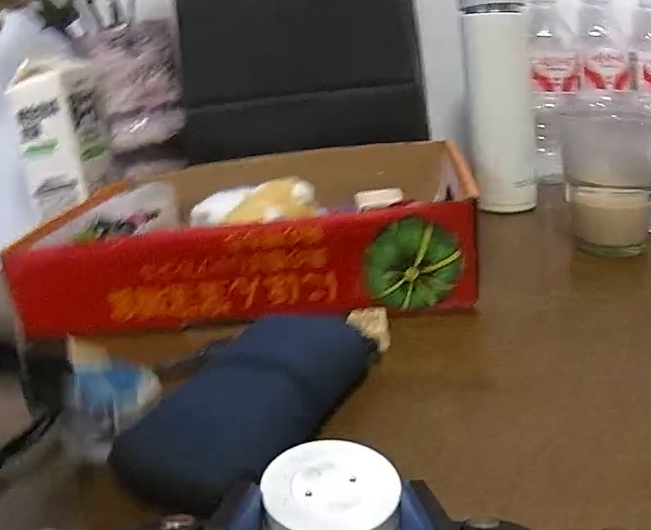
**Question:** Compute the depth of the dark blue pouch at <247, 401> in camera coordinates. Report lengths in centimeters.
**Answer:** 24.4 cm

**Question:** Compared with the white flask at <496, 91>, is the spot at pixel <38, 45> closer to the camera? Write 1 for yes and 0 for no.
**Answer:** 0

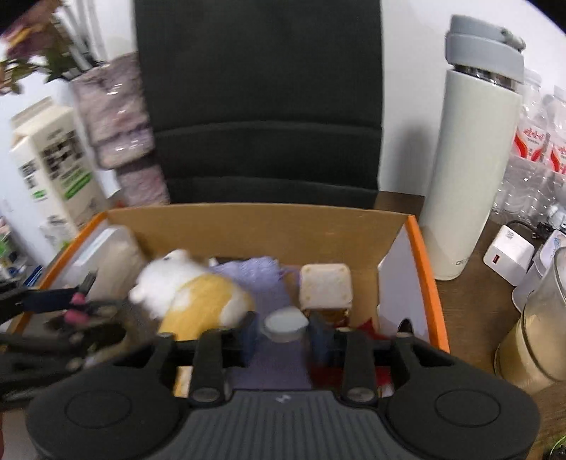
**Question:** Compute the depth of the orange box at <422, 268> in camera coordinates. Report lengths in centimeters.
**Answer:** 15.3 cm

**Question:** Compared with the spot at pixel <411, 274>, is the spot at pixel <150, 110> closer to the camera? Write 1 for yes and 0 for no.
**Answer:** 0

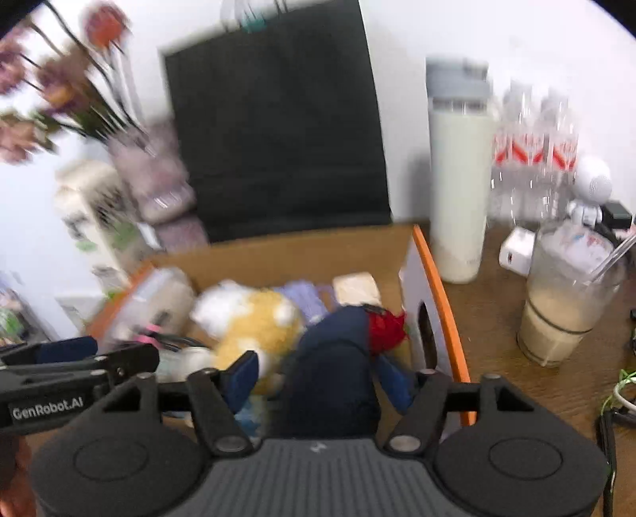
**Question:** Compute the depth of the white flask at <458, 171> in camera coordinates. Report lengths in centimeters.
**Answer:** 23.7 cm

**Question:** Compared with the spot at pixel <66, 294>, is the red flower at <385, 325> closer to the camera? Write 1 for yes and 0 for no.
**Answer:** 1

